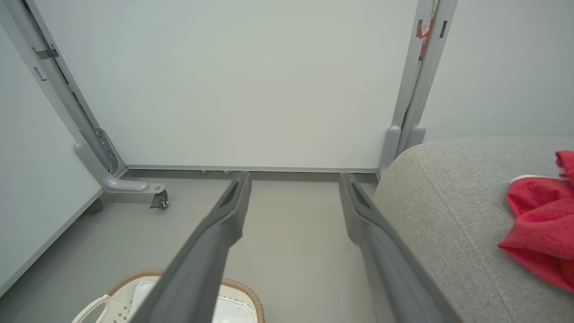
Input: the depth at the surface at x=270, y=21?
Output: 51.2 centimetres.
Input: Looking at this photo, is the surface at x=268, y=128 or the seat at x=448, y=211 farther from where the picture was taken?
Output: The surface at x=268, y=128.
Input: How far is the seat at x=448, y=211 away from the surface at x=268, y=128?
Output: 50.9 centimetres.
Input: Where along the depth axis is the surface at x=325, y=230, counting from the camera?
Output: 63.6 centimetres.
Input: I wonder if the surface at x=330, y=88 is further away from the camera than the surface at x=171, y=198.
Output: No.
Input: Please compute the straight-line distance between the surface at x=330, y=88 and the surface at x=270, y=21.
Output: 22.0 centimetres.
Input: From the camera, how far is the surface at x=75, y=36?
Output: 56.1 centimetres.
